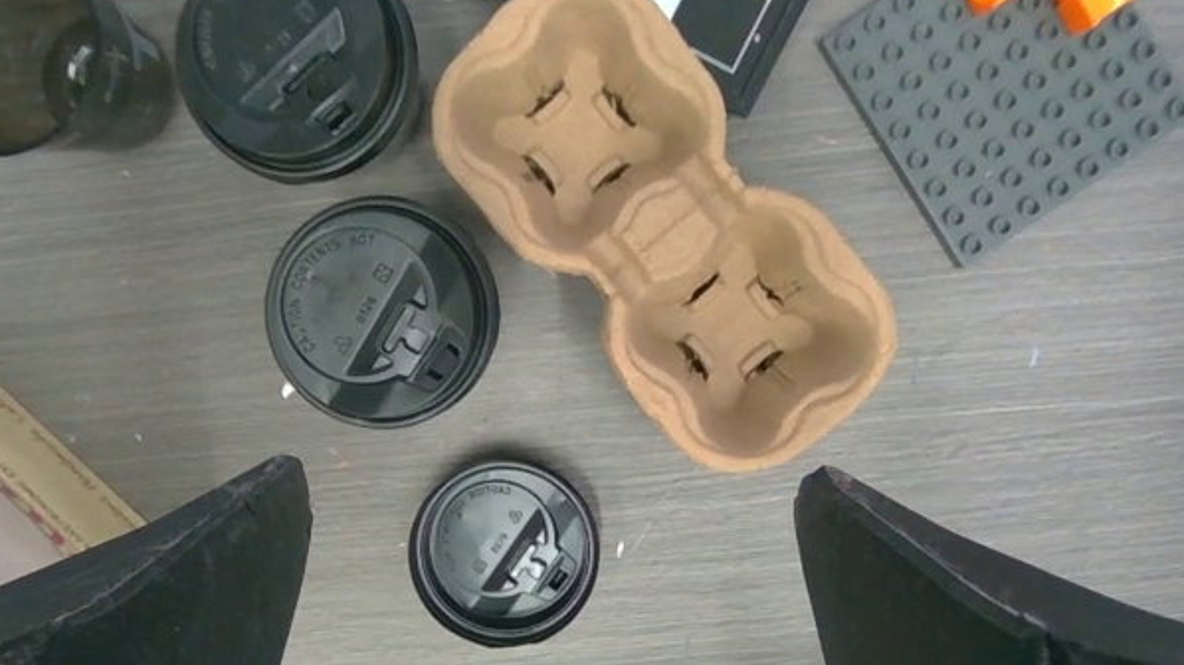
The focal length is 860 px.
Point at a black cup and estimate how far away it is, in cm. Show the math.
Location: (296, 32)
Endpoints: (177, 59), (416, 59)
Apparent size = 416 - 177 = 239 px
True size ≈ 8.7 cm
Depth = focal length · true size / apparent size = 860 · 8.7 / 239 = 31.3 cm
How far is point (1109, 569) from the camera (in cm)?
43.7
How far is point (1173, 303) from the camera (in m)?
0.42
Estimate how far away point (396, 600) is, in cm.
44.5
